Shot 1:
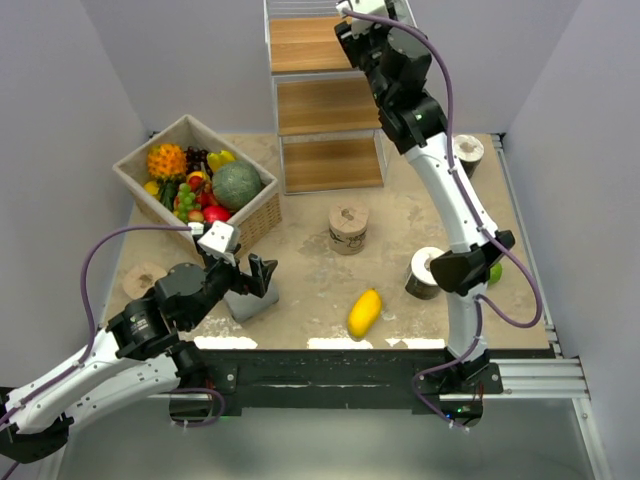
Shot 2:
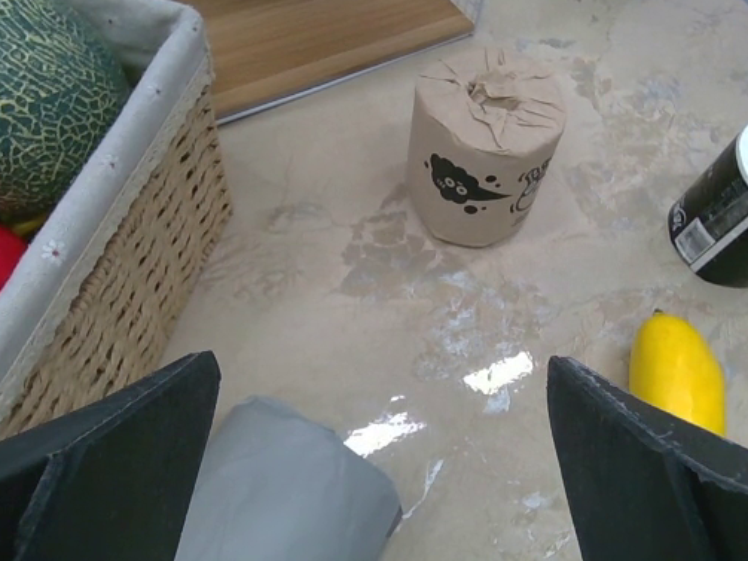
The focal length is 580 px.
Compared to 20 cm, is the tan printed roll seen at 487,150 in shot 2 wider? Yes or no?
no

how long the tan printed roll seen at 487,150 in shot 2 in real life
15.2 cm

